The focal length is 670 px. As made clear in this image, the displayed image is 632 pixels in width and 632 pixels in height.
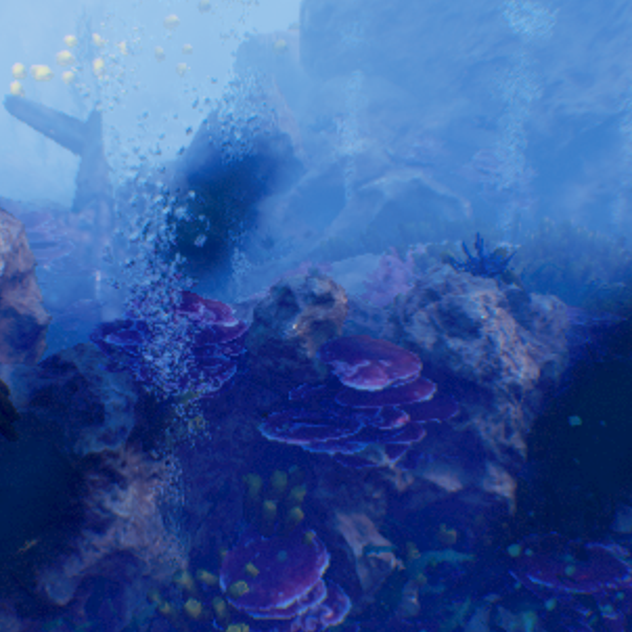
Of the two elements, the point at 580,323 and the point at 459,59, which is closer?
the point at 580,323

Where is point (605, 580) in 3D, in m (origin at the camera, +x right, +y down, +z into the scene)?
(2.41, 2.26, 6.03)

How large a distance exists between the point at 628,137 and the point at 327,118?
335 inches

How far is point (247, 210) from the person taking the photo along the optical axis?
17770 mm

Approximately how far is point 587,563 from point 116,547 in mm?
4111

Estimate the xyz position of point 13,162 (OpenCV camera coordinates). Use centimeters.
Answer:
(-1545, -782, 3244)

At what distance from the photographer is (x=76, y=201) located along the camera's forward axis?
16.6 meters

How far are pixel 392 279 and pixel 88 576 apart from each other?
26.8ft

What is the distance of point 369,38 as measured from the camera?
69.4 ft

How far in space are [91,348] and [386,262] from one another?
8606 millimetres

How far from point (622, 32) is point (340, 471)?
14942 mm

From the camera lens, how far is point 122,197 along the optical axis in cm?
1728

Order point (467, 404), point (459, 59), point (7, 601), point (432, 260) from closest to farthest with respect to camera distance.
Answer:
point (7, 601) < point (467, 404) < point (432, 260) < point (459, 59)

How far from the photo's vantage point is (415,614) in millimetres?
6284

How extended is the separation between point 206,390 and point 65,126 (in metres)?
15.7

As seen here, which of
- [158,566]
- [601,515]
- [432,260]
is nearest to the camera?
[158,566]

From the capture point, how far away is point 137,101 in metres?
47.6

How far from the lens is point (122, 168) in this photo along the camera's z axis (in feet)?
124

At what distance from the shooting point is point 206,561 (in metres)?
6.41

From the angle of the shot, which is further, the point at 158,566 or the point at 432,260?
the point at 432,260

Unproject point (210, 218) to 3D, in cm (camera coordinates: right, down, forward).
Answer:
(-255, -228, 1558)

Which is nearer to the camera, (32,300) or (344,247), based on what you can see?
(32,300)

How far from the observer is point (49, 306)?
13577mm
